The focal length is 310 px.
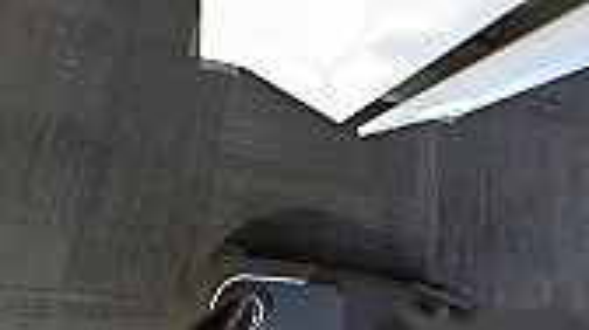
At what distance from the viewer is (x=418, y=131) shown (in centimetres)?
97.2

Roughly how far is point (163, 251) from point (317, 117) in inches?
20.60

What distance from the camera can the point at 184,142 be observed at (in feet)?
2.54

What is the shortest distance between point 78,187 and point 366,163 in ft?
2.37

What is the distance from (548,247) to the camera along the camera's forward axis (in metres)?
1.05

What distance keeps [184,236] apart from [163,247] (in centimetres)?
5.1

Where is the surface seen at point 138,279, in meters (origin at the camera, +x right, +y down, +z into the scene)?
(-0.342, 0.237, 0.705)

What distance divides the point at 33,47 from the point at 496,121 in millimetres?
1339

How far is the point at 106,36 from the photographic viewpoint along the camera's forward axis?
75.6cm

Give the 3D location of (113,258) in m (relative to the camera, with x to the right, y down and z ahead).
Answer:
(-0.393, 0.188, 0.697)

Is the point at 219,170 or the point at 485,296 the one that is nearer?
the point at 219,170

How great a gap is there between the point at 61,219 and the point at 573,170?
160.1 centimetres

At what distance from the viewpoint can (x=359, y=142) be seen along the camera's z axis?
90.7 cm

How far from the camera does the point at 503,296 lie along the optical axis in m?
0.97

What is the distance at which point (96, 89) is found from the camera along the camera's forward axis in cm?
73.3

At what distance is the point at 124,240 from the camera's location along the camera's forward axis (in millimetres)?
708

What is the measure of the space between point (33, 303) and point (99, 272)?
0.13 m

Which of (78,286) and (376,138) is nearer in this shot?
(78,286)

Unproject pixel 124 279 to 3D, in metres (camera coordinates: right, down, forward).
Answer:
(-0.370, 0.234, 0.697)

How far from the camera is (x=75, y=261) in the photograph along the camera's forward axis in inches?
26.58

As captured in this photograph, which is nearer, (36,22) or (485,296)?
(36,22)
